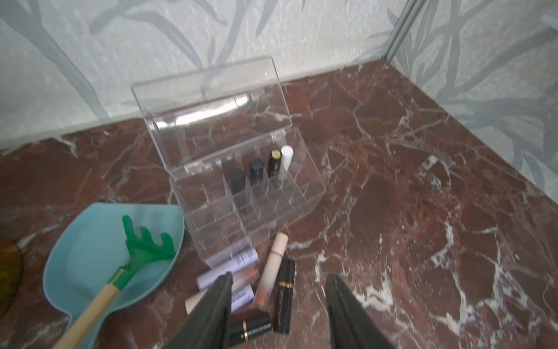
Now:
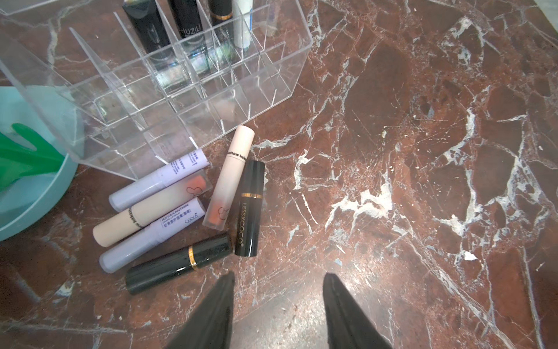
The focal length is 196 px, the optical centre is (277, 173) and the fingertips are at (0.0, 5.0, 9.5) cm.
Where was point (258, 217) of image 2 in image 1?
[290, 303]
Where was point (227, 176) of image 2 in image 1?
[269, 269]
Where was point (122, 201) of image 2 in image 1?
[203, 282]
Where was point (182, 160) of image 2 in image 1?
[242, 255]
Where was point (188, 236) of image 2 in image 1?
[242, 313]
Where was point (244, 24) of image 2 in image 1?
[285, 171]
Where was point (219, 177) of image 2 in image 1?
[264, 269]
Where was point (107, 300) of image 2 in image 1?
out of view
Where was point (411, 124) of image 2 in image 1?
[400, 233]
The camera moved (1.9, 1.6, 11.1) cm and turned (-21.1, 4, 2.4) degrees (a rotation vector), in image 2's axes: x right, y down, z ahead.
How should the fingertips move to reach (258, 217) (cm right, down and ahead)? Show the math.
Same point in image 1: (290, 303)
Lens distortion: small
Without the rotation = (290, 303) rotated by (21.1, -4, -2.4) degrees = (279, 216)
Shift in x = 279 - 258 = 21 px
Pixels from centre = 279 - 277 = 2 px
Depth = (focal length × move right - pixels from centre × move ahead) / shift = (196 × 1.9 - 2 × 11.1) / 21 = (372.4 - 22.2) / 21 = 350.2 / 21 = 16.7 cm
Right of the camera ≈ -1.6 cm
Down from the camera ≈ 3.5 cm
Offset = (right, down, depth) - fingertips = (-1.6, 3.5, 16.7) - (0.0, 5.0, 9.5) = (-1.6, -1.5, 7.2) cm
Between the fingers? no
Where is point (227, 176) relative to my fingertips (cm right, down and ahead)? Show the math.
Same point in image 1: (269, 269)
Lens distortion: small
Without the rotation = (269, 269) rotated by (21.1, -4, -2.4) degrees = (259, 191)
Shift in x = 259 - 227 = 32 px
Pixels from centre = 259 - 277 = -18 px
Depth = (focal length × move right - pixels from centre × move ahead) / shift = (196 × 1.9 - (-18) × 11.1) / 32 = (372.4 - (-199.8)) / 32 = 572.2 / 32 = 17.9 cm
Right of the camera = (x - centre x) × depth / focal length = (227 - 277) × 17.9 / 196 = -4.6 cm
Down from the camera = (y - centre y) × depth / focal length = (176 - 173) × 17.9 / 196 = 0.3 cm
Offset = (right, down, depth) - fingertips = (-4.6, 0.3, 17.9) - (0.0, 5.0, 9.5) = (-4.6, -4.7, 8.4) cm
Between the fingers? no
